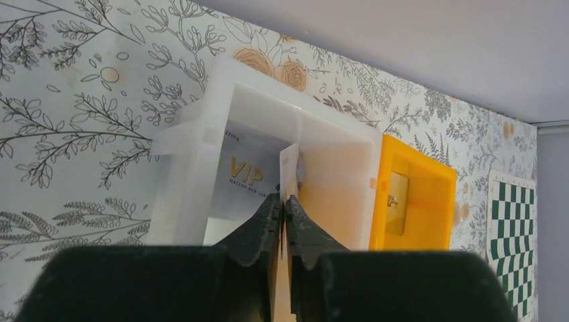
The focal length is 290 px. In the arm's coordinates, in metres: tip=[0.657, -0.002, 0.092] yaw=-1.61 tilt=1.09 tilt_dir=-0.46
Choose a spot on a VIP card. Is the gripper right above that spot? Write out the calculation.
VIP card: at (245, 176)
Spot straight below the gripper: (236, 196)
Gap right in the image ≈ 0.005 m
Gap up in the image ≈ 0.013 m
Image right, in the arm's axes = (cos(yaw), sin(yaw)) = (cos(-1.61), sin(-1.61)) = (-0.039, -0.999)
Image up, in the arm's axes = (-sin(yaw), cos(yaw)) = (0.999, -0.039)
Move = gap right · image right + gap up · image up = 0.005 · (-0.039, -0.999) + 0.013 · (0.999, -0.039) = (0.013, -0.006) m
New position = tip + move = (0.657, -0.002) + (0.013, -0.006) = (0.670, -0.008) m
Distance to move = √(0.013² + (-0.006)²) = 0.014 m
Lined up (within 0.02 m)? 0.014 < 0.02, so yes
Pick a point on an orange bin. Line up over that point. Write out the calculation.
Orange bin: at (384, 202)
Spot straight below the gripper: (236, 196)
Gap right in the image ≈ 0.074 m
Gap up in the image ≈ -0.003 m
Image right, in the arm's axes = (cos(yaw), sin(yaw)) = (cos(-1.61), sin(-1.61)) = (-0.039, -0.999)
Image up, in the arm's axes = (-sin(yaw), cos(yaw)) = (0.999, -0.039)
Move = gap right · image right + gap up · image up = 0.074 · (-0.039, -0.999) + (-0.003) · (0.999, -0.039) = (-0.006, -0.074) m
New position = tip + move = (0.657, -0.002) + (-0.006, -0.074) = (0.651, -0.076) m
Distance to move = √((-0.006)² + (-0.074)²) = 0.074 m
Lined up to begin with (within 0.02 m)? 0.074 ≥ 0.02, so no
